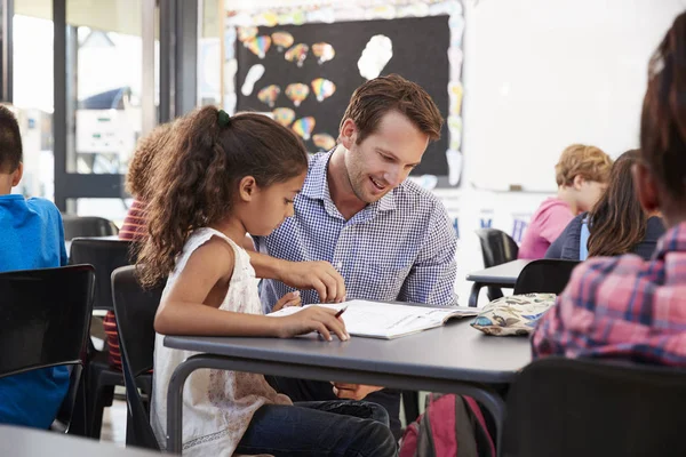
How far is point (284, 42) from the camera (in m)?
6.082
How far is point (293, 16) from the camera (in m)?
6.039
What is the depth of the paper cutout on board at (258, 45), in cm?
612.5
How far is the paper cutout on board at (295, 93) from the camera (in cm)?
601.4
